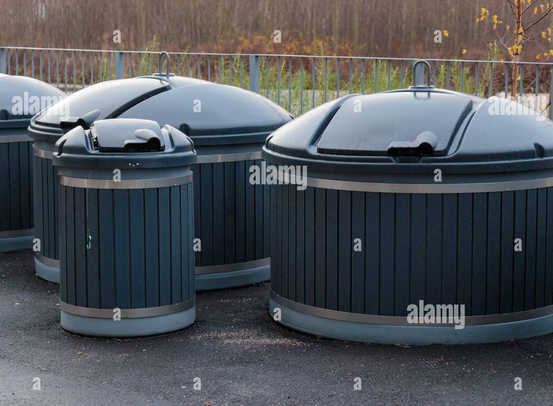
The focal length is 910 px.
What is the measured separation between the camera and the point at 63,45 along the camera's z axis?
24.0m

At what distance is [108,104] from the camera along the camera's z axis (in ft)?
21.6

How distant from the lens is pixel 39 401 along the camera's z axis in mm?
4563

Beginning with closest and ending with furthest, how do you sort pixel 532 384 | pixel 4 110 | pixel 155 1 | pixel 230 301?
pixel 532 384
pixel 230 301
pixel 4 110
pixel 155 1

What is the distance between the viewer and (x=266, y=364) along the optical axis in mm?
5131

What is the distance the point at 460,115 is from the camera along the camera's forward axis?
5.41m

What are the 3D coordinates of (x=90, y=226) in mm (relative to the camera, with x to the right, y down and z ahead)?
(-1134, 142, 5530)

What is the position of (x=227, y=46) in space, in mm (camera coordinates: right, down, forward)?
(-1191, -3807, 22103)

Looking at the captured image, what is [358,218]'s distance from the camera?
5355mm

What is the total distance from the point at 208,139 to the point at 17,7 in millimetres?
19767

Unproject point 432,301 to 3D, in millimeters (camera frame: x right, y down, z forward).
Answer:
(917, 575, 5324)

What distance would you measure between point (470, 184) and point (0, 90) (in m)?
4.55

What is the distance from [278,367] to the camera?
200 inches

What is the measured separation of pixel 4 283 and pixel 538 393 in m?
4.21

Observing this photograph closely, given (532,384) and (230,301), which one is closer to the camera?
(532,384)

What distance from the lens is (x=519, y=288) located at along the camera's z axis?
5.42 m

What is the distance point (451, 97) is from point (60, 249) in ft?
8.67

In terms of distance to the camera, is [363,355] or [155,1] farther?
[155,1]

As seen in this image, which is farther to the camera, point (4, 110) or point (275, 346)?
point (4, 110)

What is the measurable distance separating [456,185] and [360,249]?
0.67 meters

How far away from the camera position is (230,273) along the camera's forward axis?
6791mm

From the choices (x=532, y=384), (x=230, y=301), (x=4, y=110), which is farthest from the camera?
(x=4, y=110)

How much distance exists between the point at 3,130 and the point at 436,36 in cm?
1313
